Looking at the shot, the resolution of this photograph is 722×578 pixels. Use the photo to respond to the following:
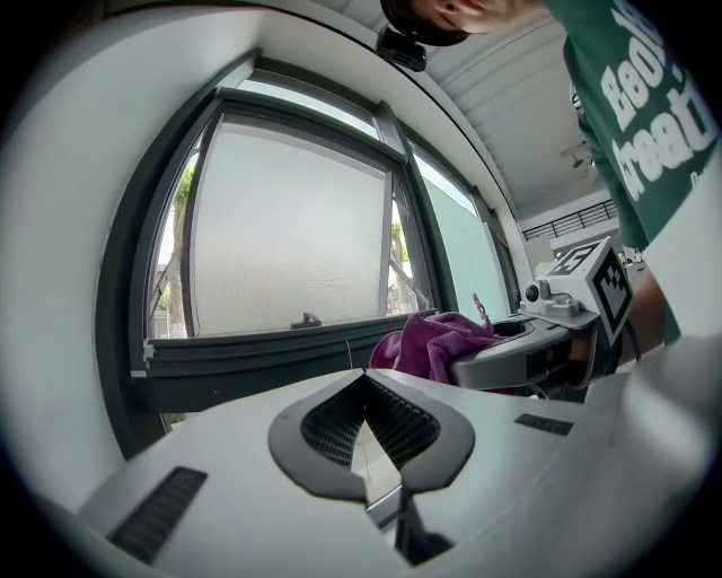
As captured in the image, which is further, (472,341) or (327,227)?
(327,227)

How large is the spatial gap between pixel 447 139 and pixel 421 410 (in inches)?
75.74

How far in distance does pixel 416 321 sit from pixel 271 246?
1.748ft

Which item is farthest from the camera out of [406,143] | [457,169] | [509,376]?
[457,169]

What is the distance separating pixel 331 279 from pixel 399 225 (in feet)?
1.328

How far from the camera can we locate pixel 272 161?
1.572ft

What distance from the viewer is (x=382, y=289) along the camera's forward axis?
2.488 feet

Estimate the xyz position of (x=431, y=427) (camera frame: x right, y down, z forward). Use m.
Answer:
(0.027, 0.056, 0.054)

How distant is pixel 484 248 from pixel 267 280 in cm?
193.2

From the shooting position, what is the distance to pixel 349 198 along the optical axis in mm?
665

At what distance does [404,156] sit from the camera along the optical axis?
0.695m

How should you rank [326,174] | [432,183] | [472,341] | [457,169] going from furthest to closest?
1. [457,169]
2. [432,183]
3. [326,174]
4. [472,341]

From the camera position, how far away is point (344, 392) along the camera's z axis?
8.3cm

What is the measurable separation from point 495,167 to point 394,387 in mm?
2717

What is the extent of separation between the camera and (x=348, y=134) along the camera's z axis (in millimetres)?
522

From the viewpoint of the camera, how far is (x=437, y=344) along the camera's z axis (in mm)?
118

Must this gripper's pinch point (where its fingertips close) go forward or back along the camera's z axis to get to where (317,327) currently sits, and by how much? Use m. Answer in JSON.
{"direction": "forward", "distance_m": 0.228}

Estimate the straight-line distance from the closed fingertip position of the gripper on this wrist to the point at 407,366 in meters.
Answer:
0.030

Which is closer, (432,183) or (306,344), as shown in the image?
(306,344)

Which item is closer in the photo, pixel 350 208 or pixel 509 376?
pixel 509 376

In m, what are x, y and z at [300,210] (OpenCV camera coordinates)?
(-0.220, -0.271, 0.555)

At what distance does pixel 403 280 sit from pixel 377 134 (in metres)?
0.935

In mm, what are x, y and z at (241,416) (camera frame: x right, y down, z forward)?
(-50, 54, 52)

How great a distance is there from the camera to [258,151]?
1.465 feet

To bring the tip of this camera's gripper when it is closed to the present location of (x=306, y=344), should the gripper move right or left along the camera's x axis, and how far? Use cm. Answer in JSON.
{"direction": "left", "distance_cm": 11.8}

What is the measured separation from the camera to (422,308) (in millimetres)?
628

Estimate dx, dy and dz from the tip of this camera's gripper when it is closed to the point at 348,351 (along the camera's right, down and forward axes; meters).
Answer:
(-0.041, 0.090, 0.252)
